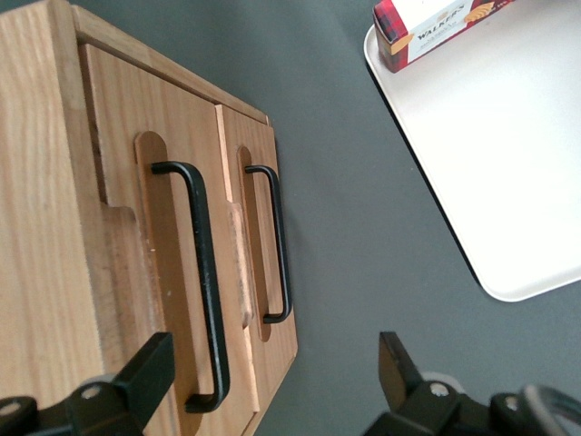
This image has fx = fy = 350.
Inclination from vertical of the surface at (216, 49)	90°
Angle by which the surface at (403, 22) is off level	7°
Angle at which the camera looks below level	72°
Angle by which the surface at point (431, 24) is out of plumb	4°
